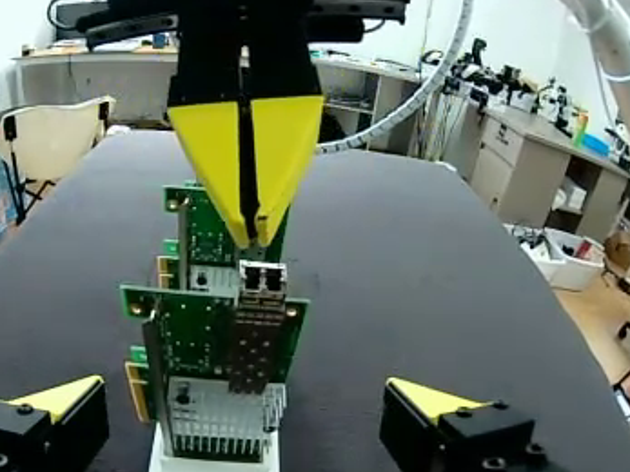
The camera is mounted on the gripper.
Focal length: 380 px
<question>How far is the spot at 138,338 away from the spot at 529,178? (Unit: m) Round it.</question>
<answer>About 2.05 meters.</answer>
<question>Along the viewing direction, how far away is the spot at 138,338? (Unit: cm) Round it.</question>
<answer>About 27 centimeters.</answer>
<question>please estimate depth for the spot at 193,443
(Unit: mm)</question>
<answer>About 163 millimeters.</answer>
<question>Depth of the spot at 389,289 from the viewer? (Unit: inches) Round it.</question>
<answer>About 15 inches.</answer>
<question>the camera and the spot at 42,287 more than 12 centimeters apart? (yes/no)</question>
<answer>Yes.</answer>
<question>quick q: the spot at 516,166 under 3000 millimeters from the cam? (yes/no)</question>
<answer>Yes.</answer>
